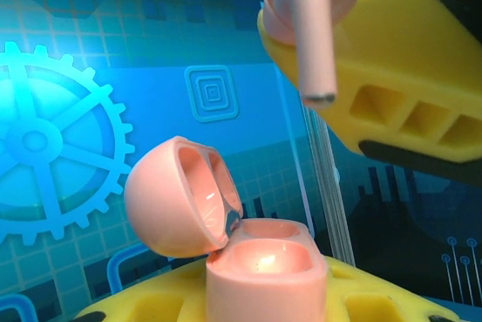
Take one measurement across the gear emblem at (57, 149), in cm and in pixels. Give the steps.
Actual size: about 27.3 cm
Edge pixels: (57, 59), (57, 239)
Size in the image = 239 - 59 = 180 px
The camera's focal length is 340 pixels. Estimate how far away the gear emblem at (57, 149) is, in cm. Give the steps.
Distance from the camera = focal length * actual size / size in the image = 340 * 27.3 / 180 = 51.6 cm
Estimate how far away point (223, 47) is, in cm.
73.4
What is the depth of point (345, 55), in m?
0.07
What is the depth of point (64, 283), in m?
0.49
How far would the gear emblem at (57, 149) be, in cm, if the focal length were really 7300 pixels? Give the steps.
Distance from the camera = focal length * actual size / size in the image = 7300 * 27.3 / 180 = 1107.2 cm
